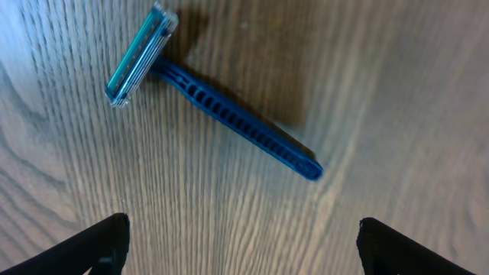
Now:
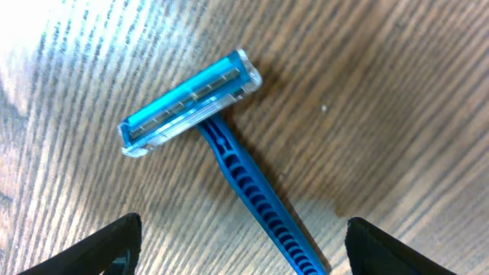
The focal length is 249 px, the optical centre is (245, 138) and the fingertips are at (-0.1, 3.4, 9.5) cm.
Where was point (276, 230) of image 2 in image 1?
[257, 137]
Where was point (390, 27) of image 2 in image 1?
out of view
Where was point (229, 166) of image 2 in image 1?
[193, 95]
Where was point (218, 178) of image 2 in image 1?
[194, 111]
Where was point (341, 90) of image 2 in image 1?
[250, 6]
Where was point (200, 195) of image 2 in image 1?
[188, 130]
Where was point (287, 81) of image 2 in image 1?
[207, 17]
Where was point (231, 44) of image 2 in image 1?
[151, 0]
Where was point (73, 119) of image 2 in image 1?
[77, 106]
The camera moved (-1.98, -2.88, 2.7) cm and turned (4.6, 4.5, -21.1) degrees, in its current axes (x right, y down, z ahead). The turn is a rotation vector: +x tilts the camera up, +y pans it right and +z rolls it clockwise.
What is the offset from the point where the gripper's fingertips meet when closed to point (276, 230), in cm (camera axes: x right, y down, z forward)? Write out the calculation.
Same point in image 1: (257, 137)
Lens distortion: small
Without the rotation = (257, 137) rotated by (-4.6, -4.5, 21.1) degrees = (234, 157)
Disparity in y = 157 − 230 = -73 px
Pixels from centre = 157 − 138 = 19 px
Depth = (focal length × move down − pixels from centre × move ahead) / disparity = (249 × (-2.88) − 19 × 2.7) / (-73) = (-717.12 − 51.3) / (-73) = -768.42 / (-73) = 10.5 cm
Right of the camera = (x − centre x) × depth / focal length = (276 − 245) × 10.5 / 249 = 1.3 cm
Down from the camera = (y − centre y) × depth / focal length = (230 − 138) × 10.5 / 249 = 3.9 cm
Offset = (right, down, depth) − fingertips = (1.3, 3.9, 10.5) − (-0.1, 3.4, 9.5) = (1.4, 0.5, 1.0) cm
Between the fingers? maybe
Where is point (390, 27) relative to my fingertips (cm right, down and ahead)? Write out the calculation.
Same point in image 1: out of view, so can't triangulate
Estimated depth ≈ 7.6 cm
Right of the camera = (x − centre x) × depth / focal length = (390 − 245) × 7.6 / 249 = 4.4 cm
Down from the camera = (y − centre y) × depth / focal length = (27 − 138) × 7.6 / 249 = -3.4 cm
Offset = (right, down, depth) − fingertips = (4.4, -3.4, 7.6) − (-0.1, 3.4, 9.5) = (4.5, -6.8, -1.9) cm
Between the fingers? no
